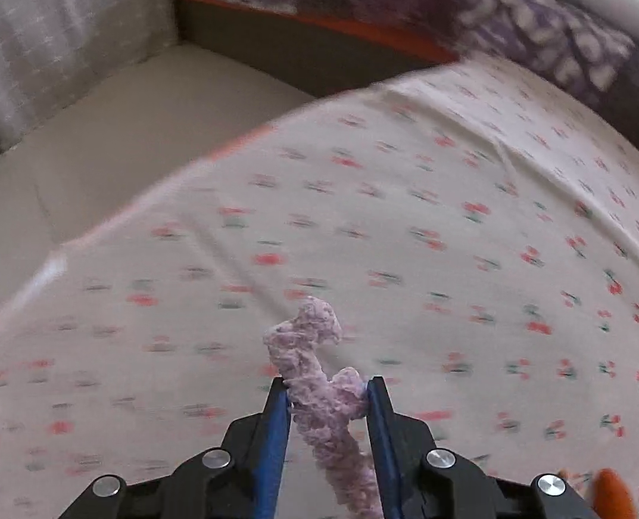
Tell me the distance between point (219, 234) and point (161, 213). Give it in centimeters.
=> 4.6cm
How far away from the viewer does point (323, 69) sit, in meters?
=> 0.641m
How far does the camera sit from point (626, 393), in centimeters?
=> 14.5cm
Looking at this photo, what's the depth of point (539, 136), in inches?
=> 9.9in
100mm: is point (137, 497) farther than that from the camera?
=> No
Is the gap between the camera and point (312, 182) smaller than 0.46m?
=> Yes
